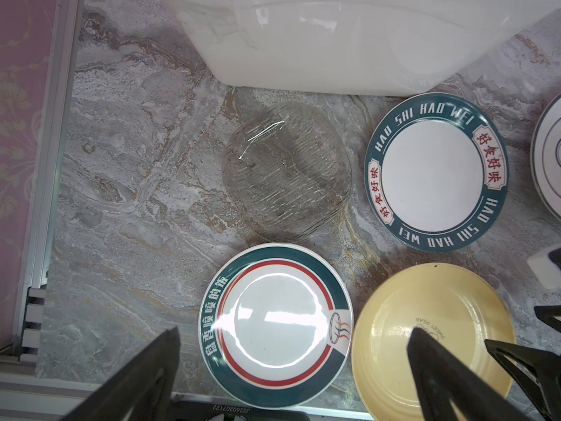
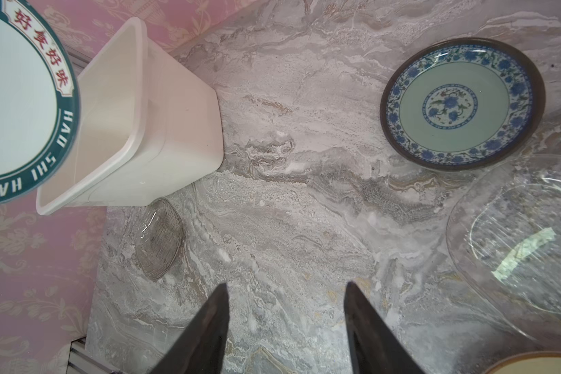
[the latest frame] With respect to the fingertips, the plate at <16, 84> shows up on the left side of the frame.
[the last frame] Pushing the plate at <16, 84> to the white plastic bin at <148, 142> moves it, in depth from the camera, farther
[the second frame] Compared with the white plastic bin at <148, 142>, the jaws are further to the right in the image.
